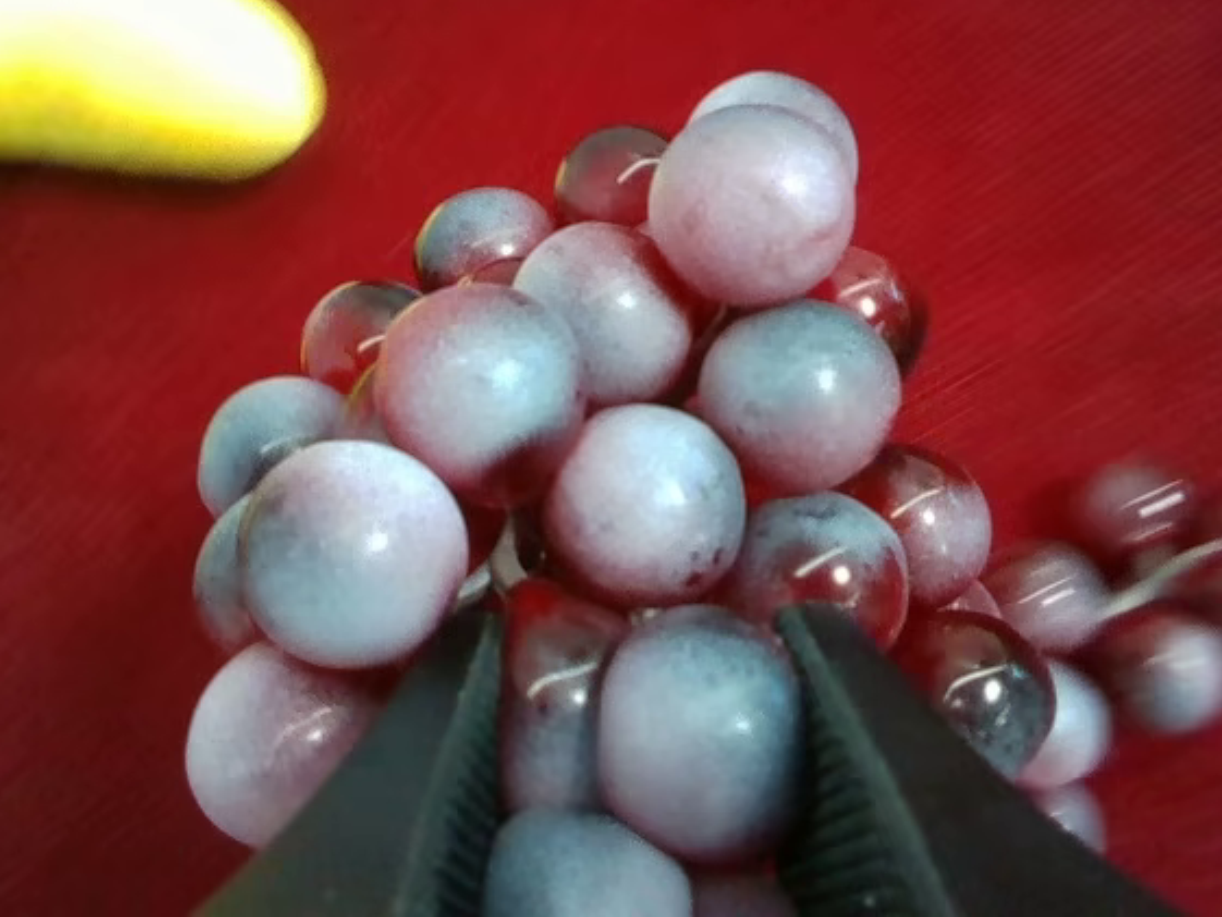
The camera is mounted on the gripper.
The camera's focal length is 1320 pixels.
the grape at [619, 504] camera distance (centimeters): 11
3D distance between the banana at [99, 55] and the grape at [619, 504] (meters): 0.18
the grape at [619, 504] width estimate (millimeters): 17
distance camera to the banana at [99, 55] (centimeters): 24
